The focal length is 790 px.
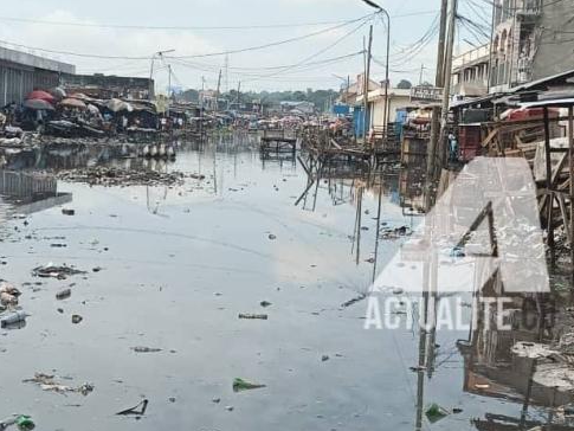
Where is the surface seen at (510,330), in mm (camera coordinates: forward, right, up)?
(7715, 2168, -1119)

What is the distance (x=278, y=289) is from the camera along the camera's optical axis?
9197 millimetres

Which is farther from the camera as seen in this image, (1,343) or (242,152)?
(242,152)

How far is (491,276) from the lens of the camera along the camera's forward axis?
33.6 feet

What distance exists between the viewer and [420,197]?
21054 mm

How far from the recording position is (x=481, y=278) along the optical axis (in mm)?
10042

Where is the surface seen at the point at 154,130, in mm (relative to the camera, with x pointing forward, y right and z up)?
(57422, -9720, 6204)

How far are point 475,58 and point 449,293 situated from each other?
4444cm

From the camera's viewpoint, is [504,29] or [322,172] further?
[504,29]

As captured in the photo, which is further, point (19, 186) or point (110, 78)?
point (110, 78)

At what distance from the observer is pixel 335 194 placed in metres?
20.8

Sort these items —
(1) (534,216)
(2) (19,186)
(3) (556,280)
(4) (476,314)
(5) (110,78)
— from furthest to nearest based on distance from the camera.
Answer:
(5) (110,78) → (2) (19,186) → (1) (534,216) → (3) (556,280) → (4) (476,314)

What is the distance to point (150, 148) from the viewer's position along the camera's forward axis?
3976 centimetres

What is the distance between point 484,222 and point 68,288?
7.33 m

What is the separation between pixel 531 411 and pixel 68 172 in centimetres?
1934

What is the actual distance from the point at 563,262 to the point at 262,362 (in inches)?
252

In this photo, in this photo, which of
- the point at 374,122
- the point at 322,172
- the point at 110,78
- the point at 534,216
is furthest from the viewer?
the point at 110,78

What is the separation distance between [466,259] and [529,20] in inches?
1345

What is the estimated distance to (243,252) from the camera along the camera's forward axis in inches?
451

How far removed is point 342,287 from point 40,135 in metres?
37.0

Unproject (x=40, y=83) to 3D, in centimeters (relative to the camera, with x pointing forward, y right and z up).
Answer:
(5565, -1758, 942)

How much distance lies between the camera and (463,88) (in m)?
33.4

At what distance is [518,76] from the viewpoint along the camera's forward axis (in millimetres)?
40865
